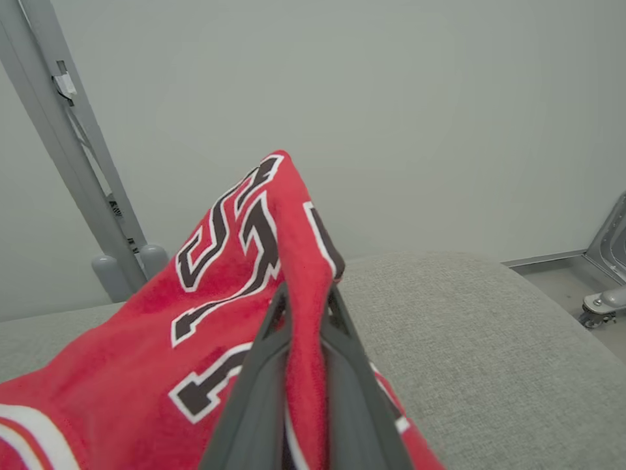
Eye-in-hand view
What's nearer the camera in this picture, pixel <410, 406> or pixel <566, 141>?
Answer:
pixel <410, 406>
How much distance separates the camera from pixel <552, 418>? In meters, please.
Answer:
about 0.191 m
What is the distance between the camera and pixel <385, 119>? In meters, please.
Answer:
about 0.482 m
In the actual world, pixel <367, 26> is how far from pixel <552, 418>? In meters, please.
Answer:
about 0.434 m
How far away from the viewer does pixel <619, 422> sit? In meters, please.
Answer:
about 0.190 m
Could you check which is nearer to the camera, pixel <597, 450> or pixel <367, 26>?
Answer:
pixel <597, 450>
